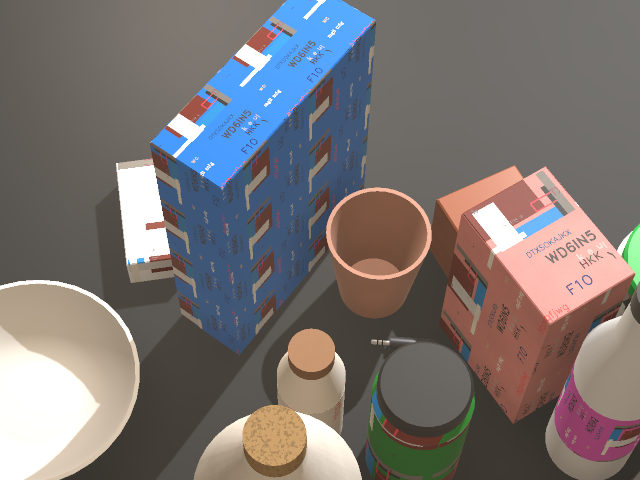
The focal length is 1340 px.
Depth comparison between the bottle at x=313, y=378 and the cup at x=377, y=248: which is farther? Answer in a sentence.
The more distant is the cup.
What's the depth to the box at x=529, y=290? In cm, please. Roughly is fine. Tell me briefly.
Estimated at 82cm.
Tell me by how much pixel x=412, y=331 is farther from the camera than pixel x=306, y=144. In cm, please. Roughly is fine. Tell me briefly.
Looks like 14cm.
